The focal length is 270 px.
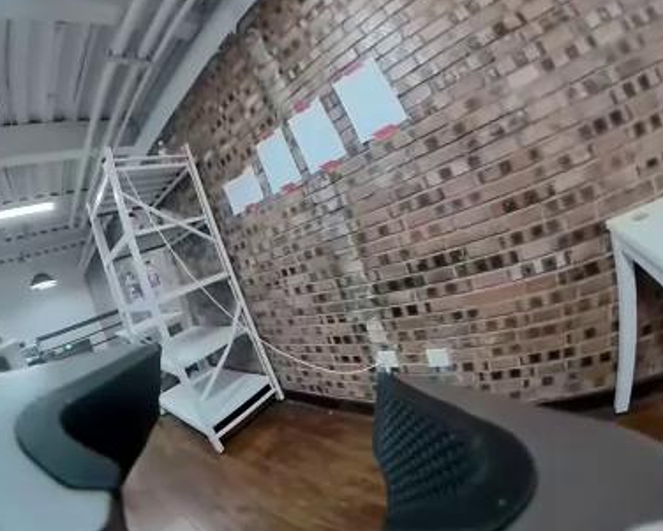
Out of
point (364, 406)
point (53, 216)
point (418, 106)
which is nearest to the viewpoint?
point (418, 106)

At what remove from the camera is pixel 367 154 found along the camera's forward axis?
3.486ft

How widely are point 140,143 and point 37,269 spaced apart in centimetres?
387.6

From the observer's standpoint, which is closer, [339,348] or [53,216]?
[339,348]

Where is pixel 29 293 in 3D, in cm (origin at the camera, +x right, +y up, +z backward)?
(-524.8, -78.4, -289.1)

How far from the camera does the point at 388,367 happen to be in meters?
1.357

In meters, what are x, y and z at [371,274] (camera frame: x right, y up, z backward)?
(0.180, -0.041, -1.247)

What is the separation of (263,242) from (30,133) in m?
2.486

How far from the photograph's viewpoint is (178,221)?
145.0 cm

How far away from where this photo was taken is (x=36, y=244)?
2906mm

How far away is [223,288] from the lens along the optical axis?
6.262 feet

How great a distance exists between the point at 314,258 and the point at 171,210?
1.496 metres

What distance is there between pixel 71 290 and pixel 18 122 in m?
3.746

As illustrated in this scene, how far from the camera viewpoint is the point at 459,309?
1093 millimetres

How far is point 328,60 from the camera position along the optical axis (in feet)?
3.207

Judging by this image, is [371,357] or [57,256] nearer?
[371,357]

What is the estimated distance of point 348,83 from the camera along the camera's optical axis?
98.3 centimetres

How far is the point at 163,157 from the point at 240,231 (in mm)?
765

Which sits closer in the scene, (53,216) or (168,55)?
(168,55)

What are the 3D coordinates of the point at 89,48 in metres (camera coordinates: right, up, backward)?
(-1.693, 1.577, -1.016)

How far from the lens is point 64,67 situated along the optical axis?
3.348 ft

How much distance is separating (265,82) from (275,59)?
133 mm

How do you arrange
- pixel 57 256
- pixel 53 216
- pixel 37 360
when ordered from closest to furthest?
pixel 37 360 < pixel 53 216 < pixel 57 256
